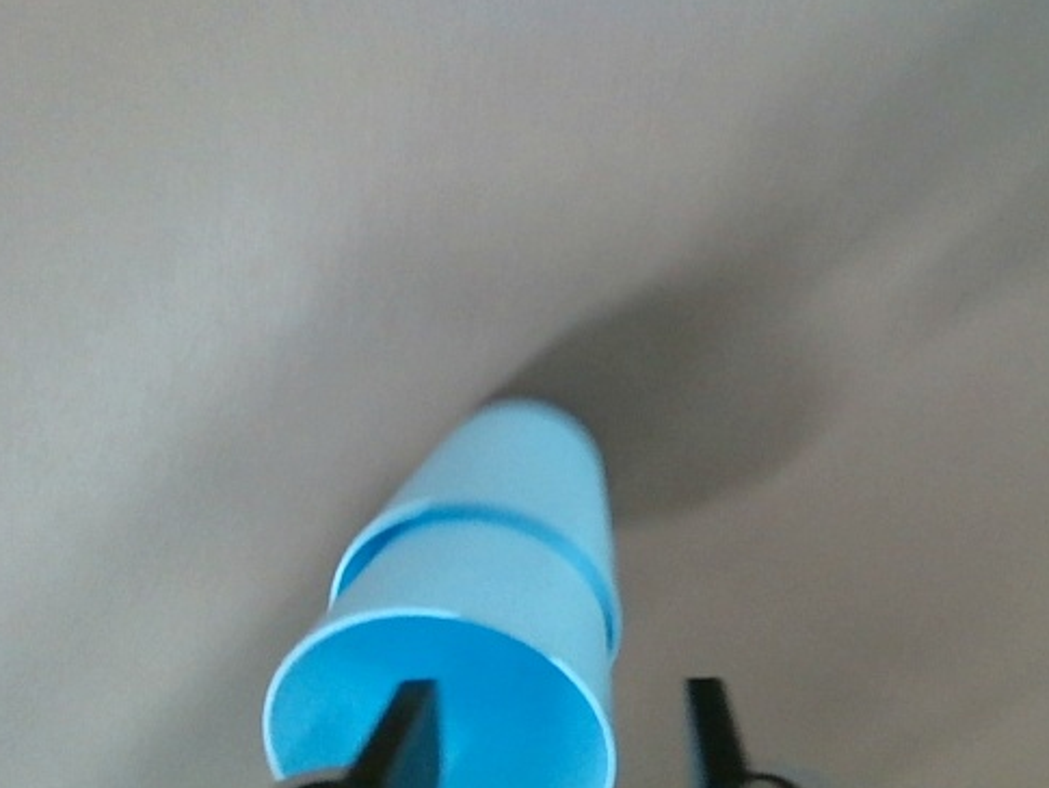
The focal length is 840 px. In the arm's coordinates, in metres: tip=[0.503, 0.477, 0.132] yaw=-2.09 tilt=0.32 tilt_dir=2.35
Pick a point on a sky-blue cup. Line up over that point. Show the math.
Sky-blue cup: at (472, 752)
Where the gripper would land: (602, 489)
Error right in the picture: about -0.022 m
Error up in the picture: about -0.024 m
Picture right, in the arm's axes = (cos(yaw), sin(yaw)) = (cos(-2.09), sin(-2.09)) = (-0.496, -0.868)
Picture up, in the arm's axes = (-sin(yaw), cos(yaw)) = (0.868, -0.496)
Move = error right * picture right + error up * picture up = -0.022 * (-0.496, -0.868) + (-0.024) * (0.868, -0.496) = (-0.010, 0.031) m
Goal = tip + move = (0.503, 0.477) + (-0.010, 0.031) = (0.493, 0.508) m
Length of the move = sqrt((-0.010)^2 + 0.031^2) = 0.033 m
Already lined up (within 0.02 m)? 0.033 >= 0.02, so no
